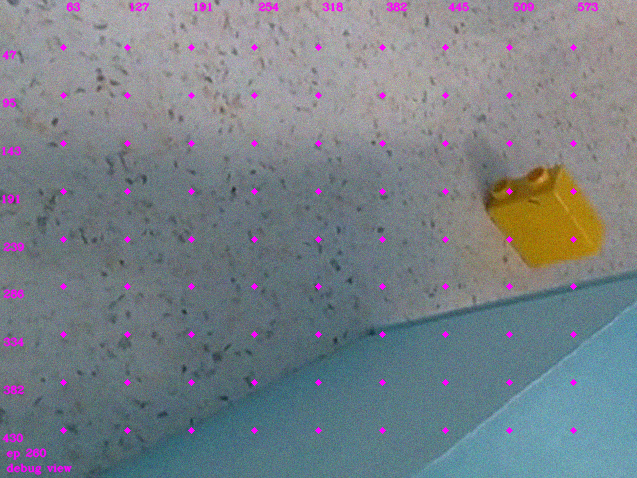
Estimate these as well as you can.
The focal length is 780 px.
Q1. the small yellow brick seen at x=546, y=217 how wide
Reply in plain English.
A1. I'd put it at 3.6 centimetres.

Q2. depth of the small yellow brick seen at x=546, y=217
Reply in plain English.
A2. 31.0 centimetres.

